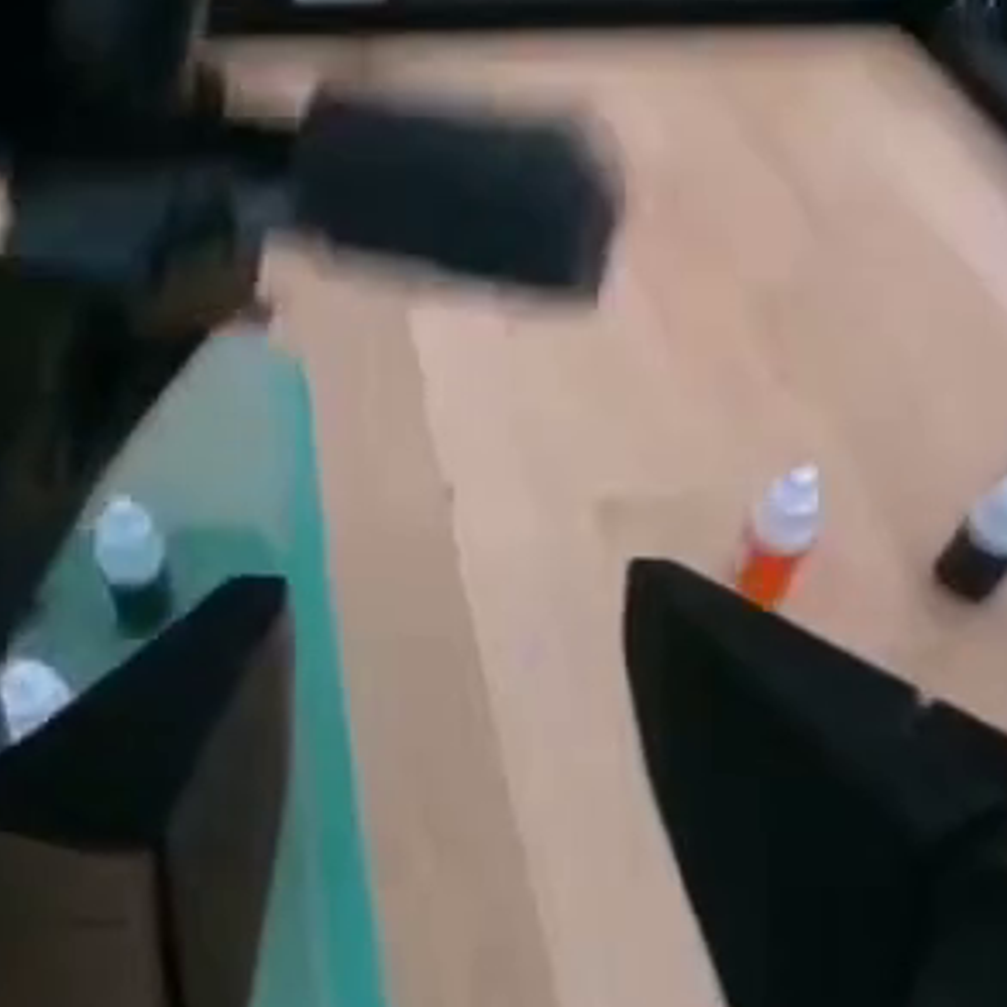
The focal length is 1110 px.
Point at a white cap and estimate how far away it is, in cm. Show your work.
Pixel: (125, 537)
Edges: (130, 500), (130, 585)
Size in pixels = 585 - 500 = 85 px
Actual size ≈ 2.4 cm
Distance from the camera = focal length × actual size / size in pixels = 1110 × 2.4 / 85 = 31.3 cm
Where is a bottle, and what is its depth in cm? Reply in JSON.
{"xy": [1005, 530], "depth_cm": 32.0}
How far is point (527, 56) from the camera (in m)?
0.559
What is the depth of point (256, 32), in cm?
55.3
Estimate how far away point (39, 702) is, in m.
0.265
